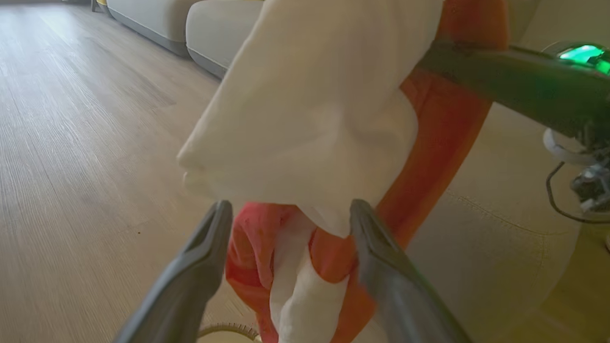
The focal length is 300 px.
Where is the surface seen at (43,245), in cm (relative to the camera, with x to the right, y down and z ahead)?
(-58.1, 16.4, 63.3)

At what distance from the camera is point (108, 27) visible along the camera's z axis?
6.899 feet

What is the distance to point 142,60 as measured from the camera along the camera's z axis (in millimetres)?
1647

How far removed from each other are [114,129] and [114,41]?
3.855 ft

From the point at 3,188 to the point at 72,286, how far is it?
419mm

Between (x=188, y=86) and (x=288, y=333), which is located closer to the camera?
(x=288, y=333)

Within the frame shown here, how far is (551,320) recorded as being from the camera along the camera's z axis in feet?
2.250

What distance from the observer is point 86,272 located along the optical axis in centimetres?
60.1

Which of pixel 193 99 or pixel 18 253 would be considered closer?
pixel 18 253

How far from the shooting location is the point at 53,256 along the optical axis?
0.616 meters

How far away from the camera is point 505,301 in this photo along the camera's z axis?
0.425 m

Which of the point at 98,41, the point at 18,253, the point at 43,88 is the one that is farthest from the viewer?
the point at 98,41

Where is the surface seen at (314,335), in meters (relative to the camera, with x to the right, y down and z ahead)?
(0.006, 0.118, 0.212)

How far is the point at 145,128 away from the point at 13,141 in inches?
15.48

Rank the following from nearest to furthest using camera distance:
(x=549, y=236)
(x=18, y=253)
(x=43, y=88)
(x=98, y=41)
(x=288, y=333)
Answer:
(x=288, y=333) < (x=549, y=236) < (x=18, y=253) < (x=43, y=88) < (x=98, y=41)

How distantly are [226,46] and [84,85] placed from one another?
25.78 inches

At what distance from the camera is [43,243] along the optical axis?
2.085 feet

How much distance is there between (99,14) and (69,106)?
1.814 meters

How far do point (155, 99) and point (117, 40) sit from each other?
3.229ft

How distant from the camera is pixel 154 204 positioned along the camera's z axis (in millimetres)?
784

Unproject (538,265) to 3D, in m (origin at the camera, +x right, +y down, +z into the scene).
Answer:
(0.317, 0.128, 0.401)

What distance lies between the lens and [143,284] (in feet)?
1.965

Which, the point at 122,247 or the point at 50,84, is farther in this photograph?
the point at 50,84
